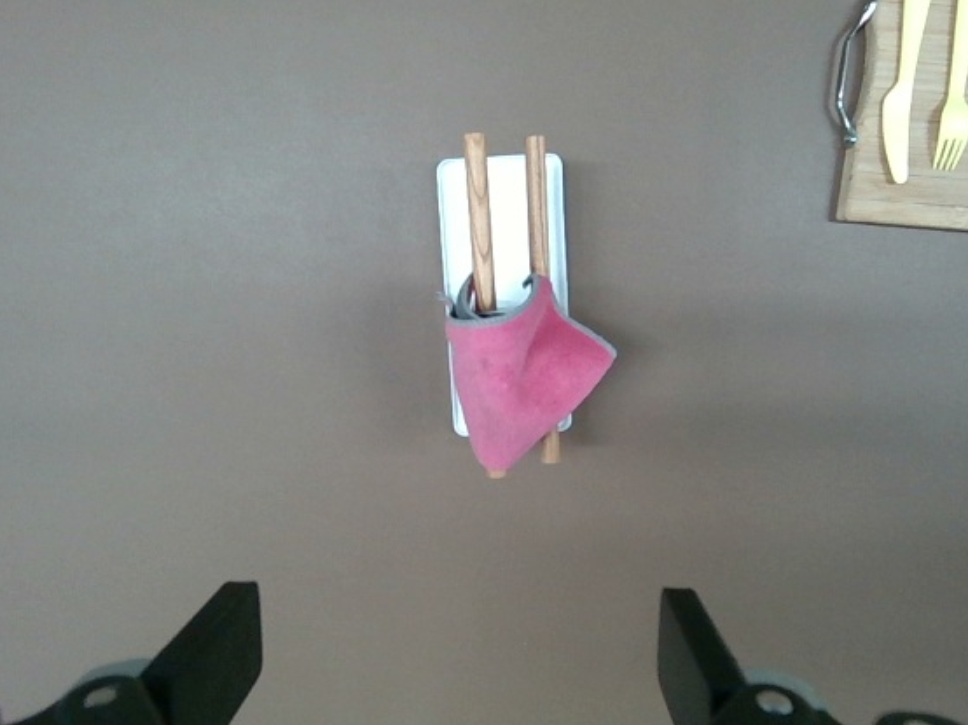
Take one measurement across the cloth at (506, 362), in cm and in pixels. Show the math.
Physical size ≈ 11.3 cm
Edges: (451, 304), (561, 420)
Apparent size = √((561 - 451)² + (420 - 304)²) = 160 px
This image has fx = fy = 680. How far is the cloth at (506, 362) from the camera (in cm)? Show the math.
Depth = focal length × physical size / apparent size = 680 × 11.3 / 160 = 48.0 cm
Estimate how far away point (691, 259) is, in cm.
59.2
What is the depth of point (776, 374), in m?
0.611
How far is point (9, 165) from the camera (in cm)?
57.2
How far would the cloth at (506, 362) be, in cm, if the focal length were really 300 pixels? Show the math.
Depth = focal length × physical size / apparent size = 300 × 11.3 / 160 = 21.2 cm
